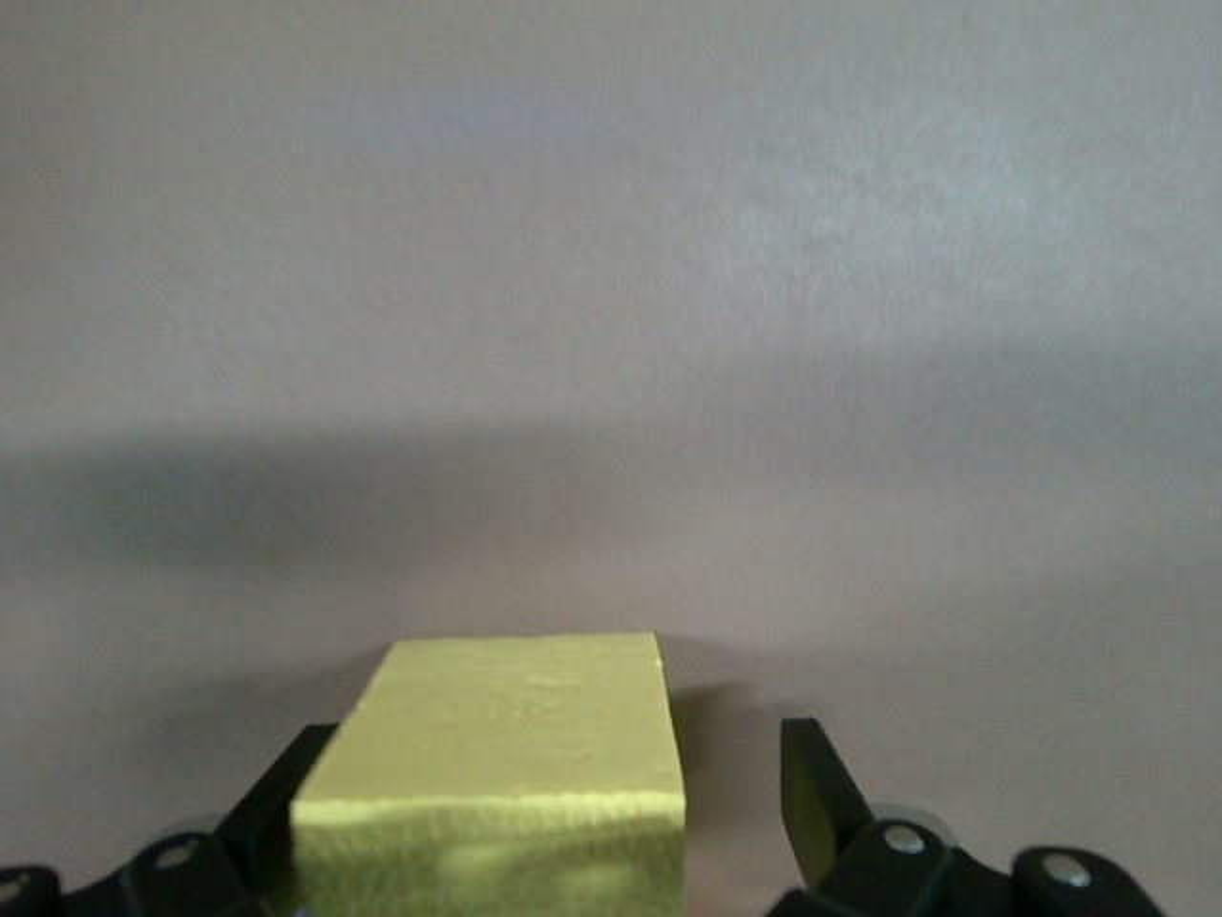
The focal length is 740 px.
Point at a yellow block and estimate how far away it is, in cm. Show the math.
Pixel: (499, 778)
Edge pixels: (310, 775), (680, 775)
Apparent span = 680 - 310 = 370 px
Physical span: about 5.6 cm
Distance from the camera = focal length * physical span / apparent span = 740 * 5.6 / 370 = 11.2 cm
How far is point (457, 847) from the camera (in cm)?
10.6
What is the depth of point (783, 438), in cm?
16.3
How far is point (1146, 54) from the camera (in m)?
0.15
